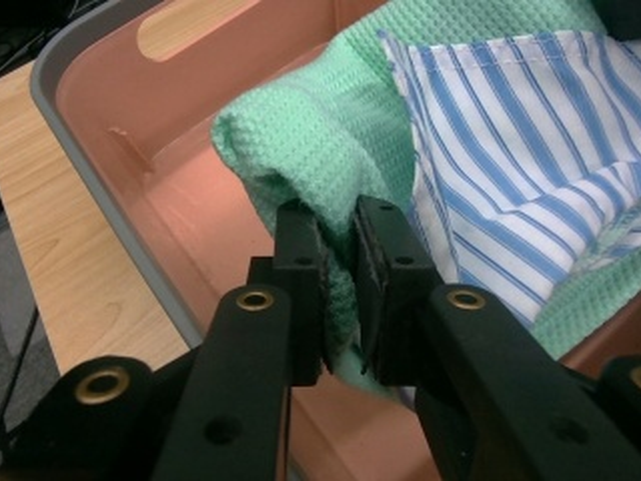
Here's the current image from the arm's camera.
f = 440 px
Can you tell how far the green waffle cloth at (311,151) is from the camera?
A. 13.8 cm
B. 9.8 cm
B. 9.8 cm
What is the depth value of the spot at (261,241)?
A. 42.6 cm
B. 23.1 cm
B. 23.1 cm
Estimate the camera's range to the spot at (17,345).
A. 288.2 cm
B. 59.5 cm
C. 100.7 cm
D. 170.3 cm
C. 100.7 cm
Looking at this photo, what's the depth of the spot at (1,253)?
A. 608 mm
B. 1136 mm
B. 1136 mm
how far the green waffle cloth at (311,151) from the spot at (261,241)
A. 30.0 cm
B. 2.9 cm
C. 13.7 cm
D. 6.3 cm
C. 13.7 cm
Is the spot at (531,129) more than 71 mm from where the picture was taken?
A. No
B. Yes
B. Yes
